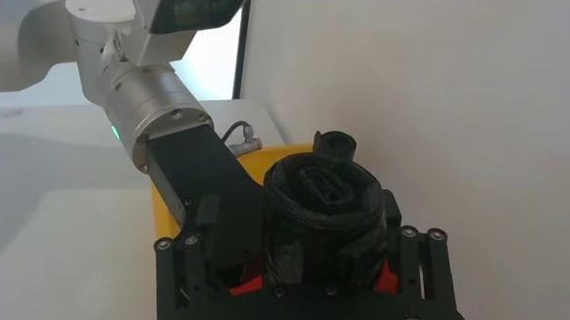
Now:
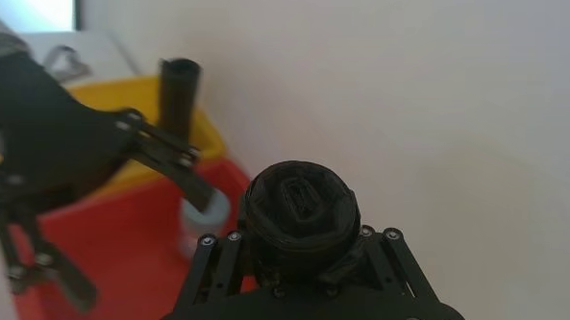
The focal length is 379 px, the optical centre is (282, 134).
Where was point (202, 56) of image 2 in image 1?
[355, 128]
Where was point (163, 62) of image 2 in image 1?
[318, 134]
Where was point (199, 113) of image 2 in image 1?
hidden
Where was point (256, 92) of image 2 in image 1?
[415, 171]
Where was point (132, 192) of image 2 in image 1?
hidden
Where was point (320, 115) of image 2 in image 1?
[502, 206]
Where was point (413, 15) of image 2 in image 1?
out of view
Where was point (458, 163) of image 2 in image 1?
out of view
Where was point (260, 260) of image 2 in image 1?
on the gripper
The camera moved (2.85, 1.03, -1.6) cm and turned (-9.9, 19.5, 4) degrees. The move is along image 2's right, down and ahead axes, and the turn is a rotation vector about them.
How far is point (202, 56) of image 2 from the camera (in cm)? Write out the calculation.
Same point in image 1: (355, 128)
Lens distortion: small
With the camera's turn undone = (355, 128) rotated by (9.9, -19.5, -4) degrees = (222, 61)
Disparity in x = 222 - 202 = 20 px
Pixels from centre = 222 - 282 = -60 px
Depth = (focal length · move right - pixels from centre · move ahead) / disparity = (379 · 2.85 - (-60) · (-1.6)) / 20 = (1080.15 - 96) / 20 = 984.15 / 20 = 49.2 cm
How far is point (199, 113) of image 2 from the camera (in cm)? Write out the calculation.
Same point in image 1: hidden, so can't triangulate
Depth ≈ 51.9 cm
